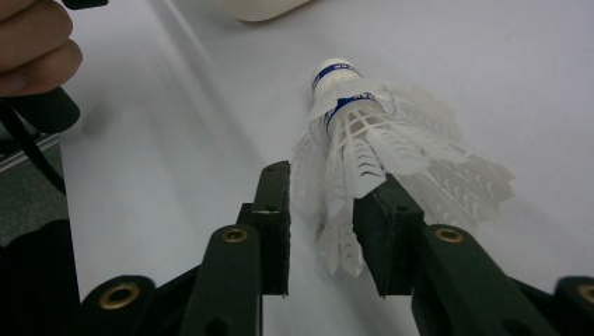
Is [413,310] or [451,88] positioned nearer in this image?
[413,310]

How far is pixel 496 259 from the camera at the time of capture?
11.8 centimetres

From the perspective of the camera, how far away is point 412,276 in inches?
2.90

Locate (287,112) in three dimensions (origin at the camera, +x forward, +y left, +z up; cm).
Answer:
(17.6, 0.5, 3.2)

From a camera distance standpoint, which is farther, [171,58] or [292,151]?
[171,58]

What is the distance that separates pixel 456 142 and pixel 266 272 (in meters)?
0.118

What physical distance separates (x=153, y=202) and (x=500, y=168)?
0.168m

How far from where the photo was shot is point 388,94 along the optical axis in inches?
5.21

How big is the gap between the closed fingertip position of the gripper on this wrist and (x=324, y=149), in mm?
25

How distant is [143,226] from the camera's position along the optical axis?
0.496ft

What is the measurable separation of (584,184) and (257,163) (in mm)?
147

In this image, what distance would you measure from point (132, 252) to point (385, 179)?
0.410 ft

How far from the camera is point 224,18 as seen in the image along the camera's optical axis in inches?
9.30

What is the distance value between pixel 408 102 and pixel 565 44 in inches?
4.14

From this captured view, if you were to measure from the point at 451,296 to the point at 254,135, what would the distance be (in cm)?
13.4

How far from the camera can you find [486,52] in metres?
0.176

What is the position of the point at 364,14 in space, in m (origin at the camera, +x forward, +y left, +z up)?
(0.212, -0.048, 0.107)

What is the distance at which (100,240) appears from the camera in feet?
0.495

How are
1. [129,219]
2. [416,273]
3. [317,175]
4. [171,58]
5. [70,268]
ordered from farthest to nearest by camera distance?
[70,268] → [171,58] → [129,219] → [317,175] → [416,273]

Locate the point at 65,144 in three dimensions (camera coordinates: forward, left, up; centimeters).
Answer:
(19.0, 14.6, 1.4)

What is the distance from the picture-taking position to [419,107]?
0.499 ft

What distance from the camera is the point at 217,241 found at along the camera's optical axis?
6.7cm

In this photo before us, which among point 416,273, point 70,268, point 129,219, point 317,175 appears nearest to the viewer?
point 416,273

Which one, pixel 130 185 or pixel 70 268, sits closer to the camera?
pixel 130 185

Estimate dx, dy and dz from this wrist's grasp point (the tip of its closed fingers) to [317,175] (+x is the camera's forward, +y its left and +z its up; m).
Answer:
(0.020, 0.000, 0.003)

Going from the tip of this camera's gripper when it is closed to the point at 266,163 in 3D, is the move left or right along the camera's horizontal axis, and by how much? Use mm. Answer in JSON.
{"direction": "left", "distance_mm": 24}

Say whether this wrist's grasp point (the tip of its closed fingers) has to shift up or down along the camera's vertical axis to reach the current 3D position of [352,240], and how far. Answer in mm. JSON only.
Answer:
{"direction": "down", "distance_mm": 19}
